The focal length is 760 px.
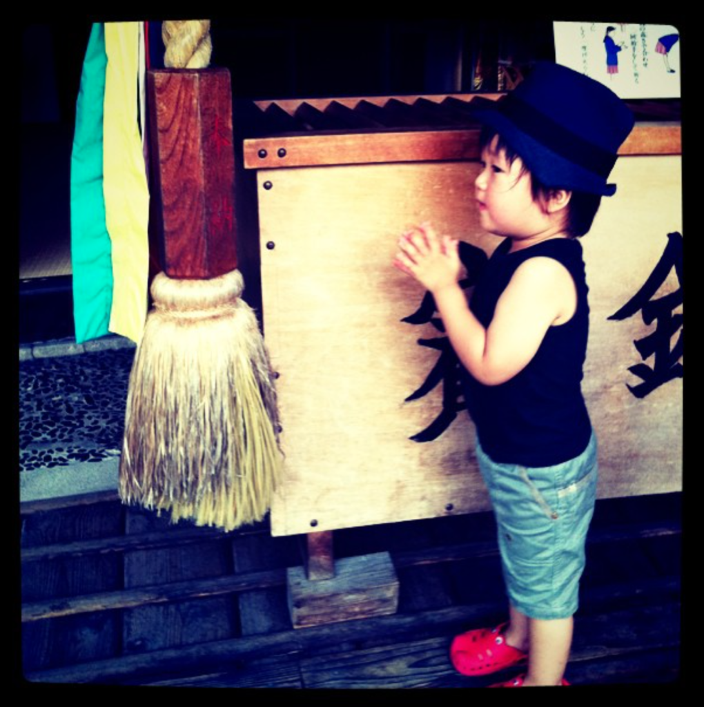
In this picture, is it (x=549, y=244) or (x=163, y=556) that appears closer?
(x=549, y=244)

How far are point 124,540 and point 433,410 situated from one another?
3.18 feet

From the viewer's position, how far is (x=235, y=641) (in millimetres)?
1830

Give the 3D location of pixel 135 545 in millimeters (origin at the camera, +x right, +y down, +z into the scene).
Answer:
(-605, 536, 2127)

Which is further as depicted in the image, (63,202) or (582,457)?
(63,202)

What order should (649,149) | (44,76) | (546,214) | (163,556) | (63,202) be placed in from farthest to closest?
(44,76) → (63,202) → (163,556) → (649,149) → (546,214)

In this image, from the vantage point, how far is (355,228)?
1662 mm

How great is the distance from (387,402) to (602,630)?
0.78 metres

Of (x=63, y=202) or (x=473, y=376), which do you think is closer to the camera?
(x=473, y=376)

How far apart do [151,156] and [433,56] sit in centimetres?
249

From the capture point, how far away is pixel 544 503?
5.05ft

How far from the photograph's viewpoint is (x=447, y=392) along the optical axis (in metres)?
1.83

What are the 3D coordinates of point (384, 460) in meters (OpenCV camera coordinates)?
(0.08, 0.26, 1.87)

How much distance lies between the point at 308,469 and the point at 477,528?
705mm

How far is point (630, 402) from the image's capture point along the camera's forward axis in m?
1.96

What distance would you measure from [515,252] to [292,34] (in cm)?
266

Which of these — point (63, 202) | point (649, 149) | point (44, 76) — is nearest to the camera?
point (649, 149)

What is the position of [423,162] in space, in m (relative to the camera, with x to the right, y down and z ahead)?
(0.15, -0.41, 1.64)

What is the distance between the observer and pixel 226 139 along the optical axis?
1.42 meters

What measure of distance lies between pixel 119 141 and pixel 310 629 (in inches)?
48.4

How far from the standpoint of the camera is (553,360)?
1.48 m

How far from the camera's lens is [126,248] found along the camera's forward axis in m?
1.66

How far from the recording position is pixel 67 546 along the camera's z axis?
2102 mm
